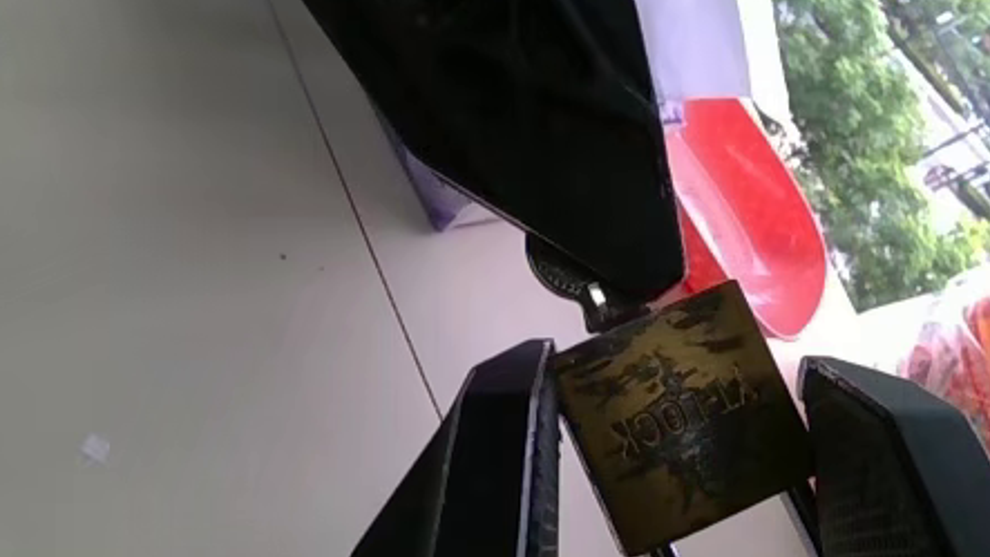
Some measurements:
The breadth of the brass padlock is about 0.024m.
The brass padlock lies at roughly 0.100m from the camera.
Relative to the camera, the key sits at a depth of 0.100m.
